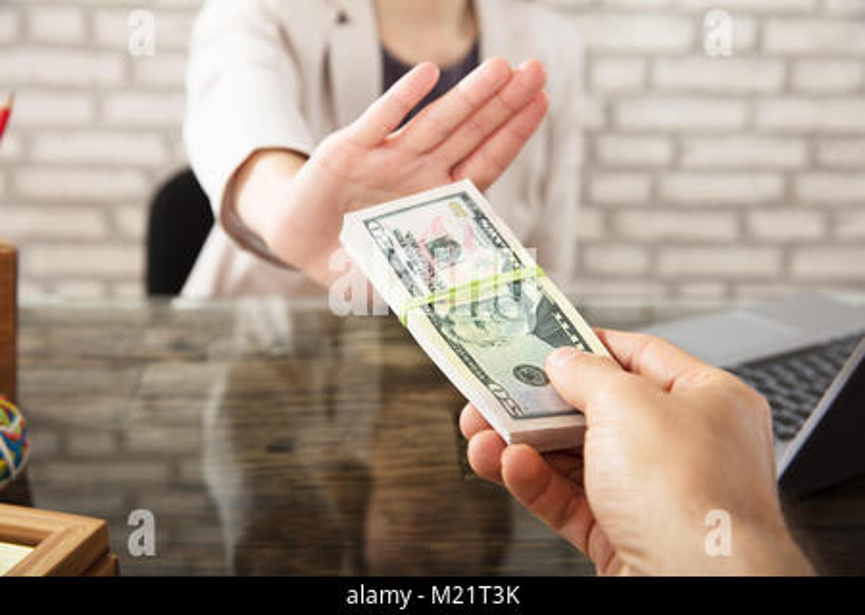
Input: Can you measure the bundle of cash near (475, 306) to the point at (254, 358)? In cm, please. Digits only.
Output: 17.5
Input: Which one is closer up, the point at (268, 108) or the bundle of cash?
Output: bundle of cash
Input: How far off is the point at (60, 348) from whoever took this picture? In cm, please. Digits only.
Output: 77.6
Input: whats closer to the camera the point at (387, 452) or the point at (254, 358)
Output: point at (387, 452)
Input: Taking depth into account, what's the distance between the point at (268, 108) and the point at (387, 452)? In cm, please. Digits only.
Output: 25.4
